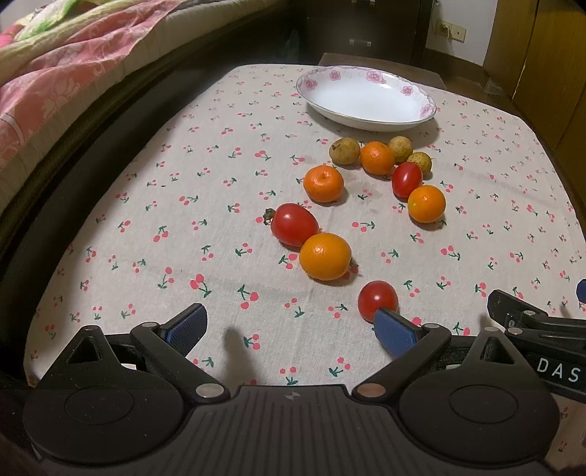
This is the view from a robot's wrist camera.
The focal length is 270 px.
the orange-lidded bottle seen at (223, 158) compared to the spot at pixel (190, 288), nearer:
No orange-lidded bottle in view.
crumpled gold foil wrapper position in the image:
No crumpled gold foil wrapper in view.
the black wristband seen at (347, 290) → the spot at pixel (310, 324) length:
No black wristband visible.
3D dist the spot at pixel (425, 88) to the white flower-rimmed dish seen at (366, 96):
14.3 cm.
